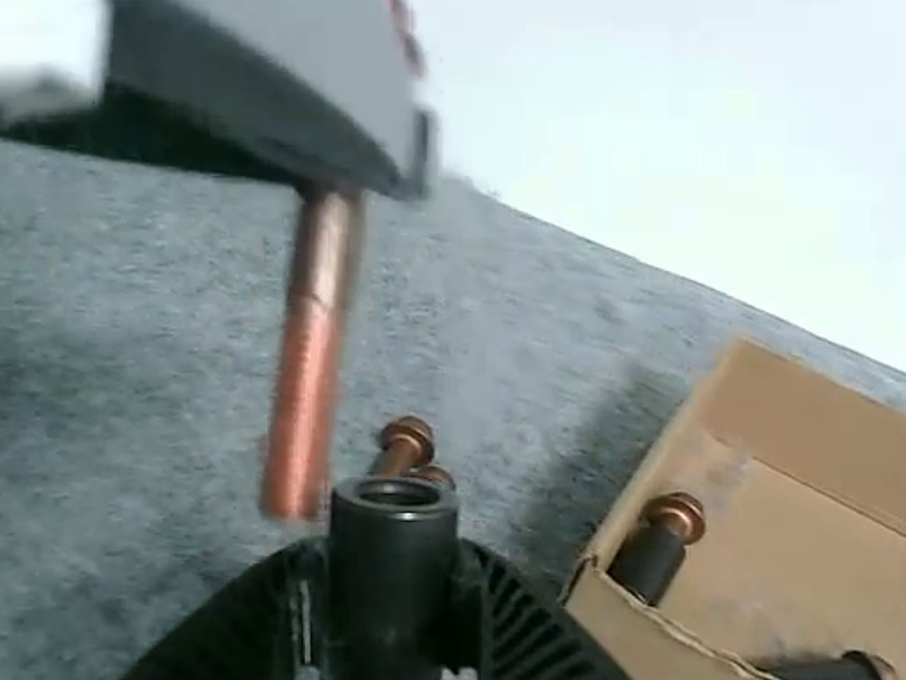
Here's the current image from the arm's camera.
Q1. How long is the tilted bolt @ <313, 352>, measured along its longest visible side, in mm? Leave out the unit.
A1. 47

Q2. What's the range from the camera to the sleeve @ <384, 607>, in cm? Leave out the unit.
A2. 11.2

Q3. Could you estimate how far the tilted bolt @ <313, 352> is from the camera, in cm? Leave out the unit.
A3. 10.9

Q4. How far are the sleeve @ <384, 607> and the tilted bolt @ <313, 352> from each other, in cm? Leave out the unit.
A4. 3.6

